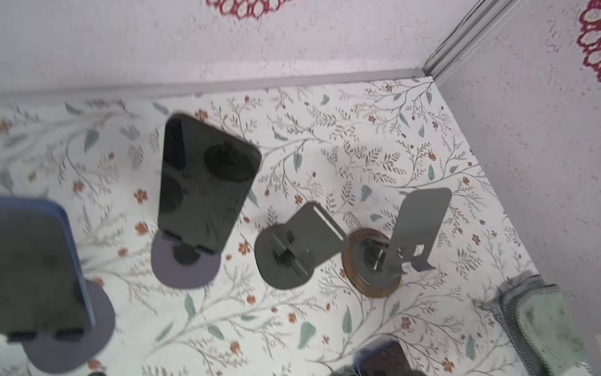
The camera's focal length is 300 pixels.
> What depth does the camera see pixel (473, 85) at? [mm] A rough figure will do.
672 millimetres
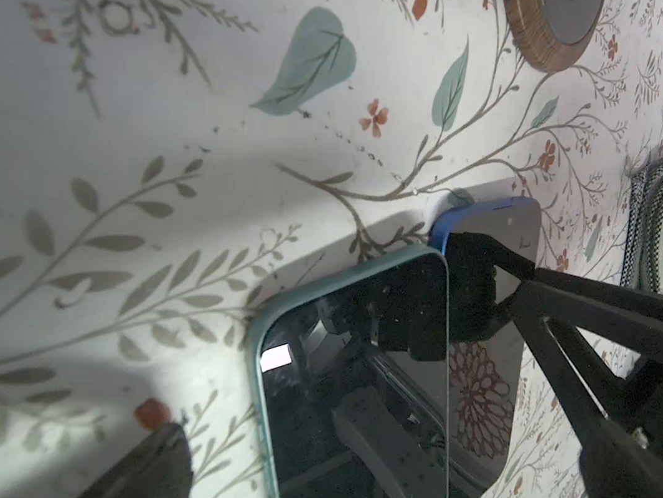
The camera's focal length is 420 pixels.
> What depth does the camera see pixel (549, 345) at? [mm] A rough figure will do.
158 millimetres
